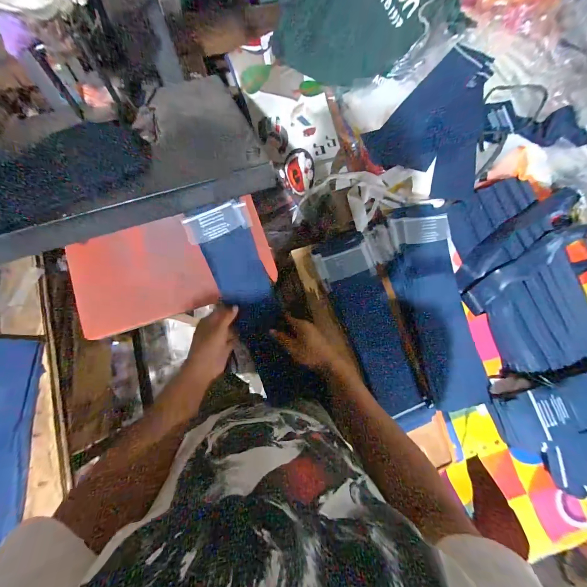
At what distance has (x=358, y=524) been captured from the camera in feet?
0.820

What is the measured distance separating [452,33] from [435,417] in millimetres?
1049

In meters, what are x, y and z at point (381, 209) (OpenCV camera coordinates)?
(0.226, -0.218, 0.717)

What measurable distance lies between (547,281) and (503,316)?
12.2 cm

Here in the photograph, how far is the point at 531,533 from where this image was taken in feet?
2.058

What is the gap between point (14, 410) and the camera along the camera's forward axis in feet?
1.957

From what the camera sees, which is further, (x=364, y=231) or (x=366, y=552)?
(x=364, y=231)

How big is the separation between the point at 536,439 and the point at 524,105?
0.862 meters

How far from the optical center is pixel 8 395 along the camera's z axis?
59.9cm

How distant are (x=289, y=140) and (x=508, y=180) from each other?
1.867 ft

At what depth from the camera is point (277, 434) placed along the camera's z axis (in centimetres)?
35.2

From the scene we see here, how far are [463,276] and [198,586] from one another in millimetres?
756

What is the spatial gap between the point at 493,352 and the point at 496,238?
0.277 m

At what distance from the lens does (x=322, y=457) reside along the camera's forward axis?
33.8cm

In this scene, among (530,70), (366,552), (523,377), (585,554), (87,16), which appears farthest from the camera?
(585,554)

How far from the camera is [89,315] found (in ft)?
1.831

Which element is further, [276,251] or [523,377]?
[276,251]

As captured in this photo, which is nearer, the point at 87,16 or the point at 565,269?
the point at 87,16

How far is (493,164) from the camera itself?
71.1cm

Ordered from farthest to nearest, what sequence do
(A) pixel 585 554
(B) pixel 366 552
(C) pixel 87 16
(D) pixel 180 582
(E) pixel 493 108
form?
(A) pixel 585 554 → (E) pixel 493 108 → (C) pixel 87 16 → (B) pixel 366 552 → (D) pixel 180 582

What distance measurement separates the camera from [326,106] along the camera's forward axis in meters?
0.753

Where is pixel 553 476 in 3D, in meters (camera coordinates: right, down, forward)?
(0.591, 0.416, 0.632)

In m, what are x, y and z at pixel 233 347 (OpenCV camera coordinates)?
(-0.114, 0.102, 0.532)
